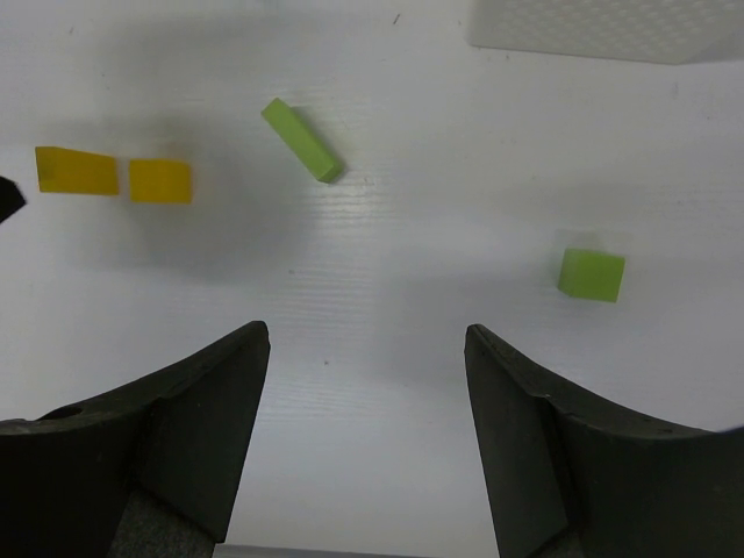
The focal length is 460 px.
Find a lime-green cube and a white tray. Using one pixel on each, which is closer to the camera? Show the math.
Lime-green cube: at (592, 276), depth ~ 24.5 cm
White tray: at (605, 28), depth ~ 21.4 cm
Compare the depths: 21.4 < 24.5
Closer to the camera: white tray
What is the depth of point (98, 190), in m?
0.274
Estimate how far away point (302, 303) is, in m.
0.290
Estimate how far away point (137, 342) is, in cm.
30.6
